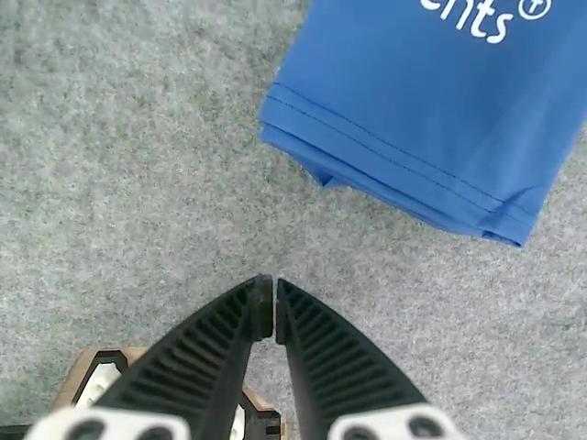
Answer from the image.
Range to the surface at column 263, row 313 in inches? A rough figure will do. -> ~5 in
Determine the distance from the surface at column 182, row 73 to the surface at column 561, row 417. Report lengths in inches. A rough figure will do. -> ~13 in
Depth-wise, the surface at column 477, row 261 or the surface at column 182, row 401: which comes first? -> The surface at column 182, row 401
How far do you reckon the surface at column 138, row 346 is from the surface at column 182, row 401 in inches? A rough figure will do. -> ~8 in
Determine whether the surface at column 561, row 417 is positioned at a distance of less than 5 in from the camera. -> No
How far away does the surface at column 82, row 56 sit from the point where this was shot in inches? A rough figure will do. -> ~8 in
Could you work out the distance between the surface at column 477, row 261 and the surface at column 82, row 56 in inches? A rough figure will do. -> ~10 in
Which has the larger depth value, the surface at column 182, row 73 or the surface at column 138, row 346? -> The surface at column 138, row 346
